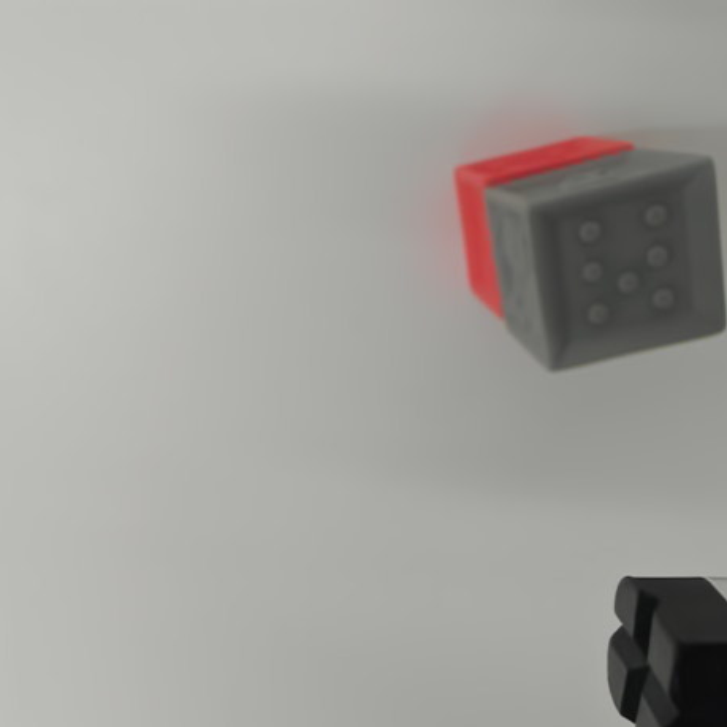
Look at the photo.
Could you tell me the width of the grey cube (centimeters)? Format: JSON
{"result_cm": 7.1}
Find the distance between the grey cube and the camera. (in centimeters) Format: JSON
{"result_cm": 24.3}
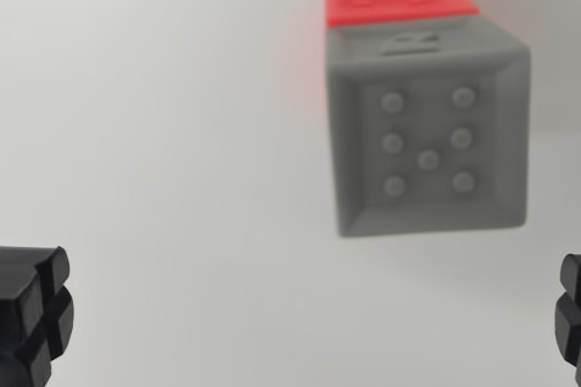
Find the distance between the grey cube and the camera. (in centimeters) Format: JSON
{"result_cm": 17.1}
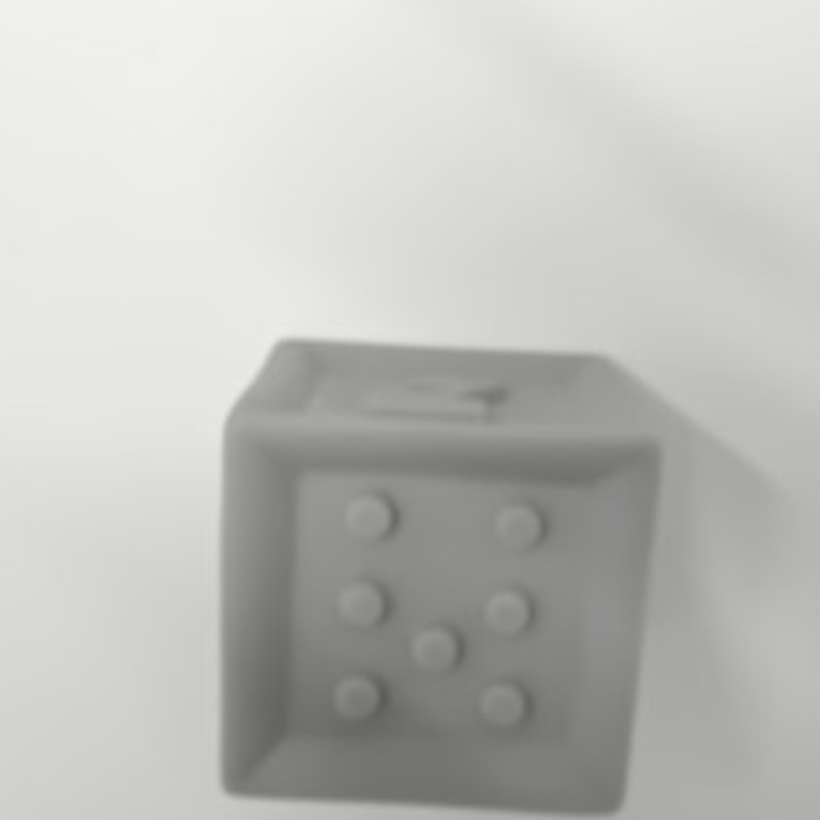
Find the distance between the grey cube and the camera. (in centimeters) Format: JSON
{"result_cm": 16.9}
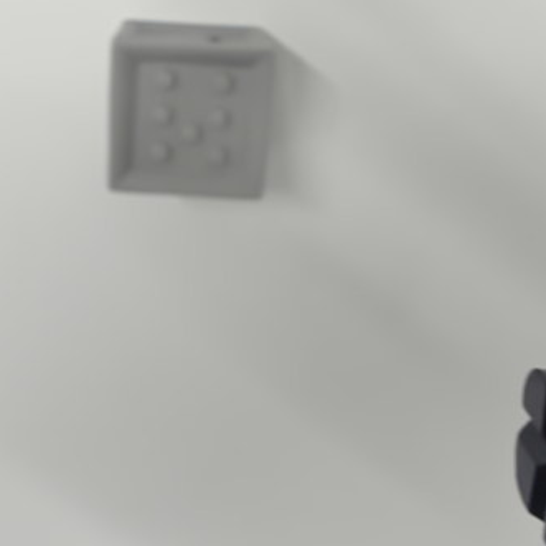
Find the distance between the grey cube and the camera. (in centimeters) Format: JSON
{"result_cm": 27.9}
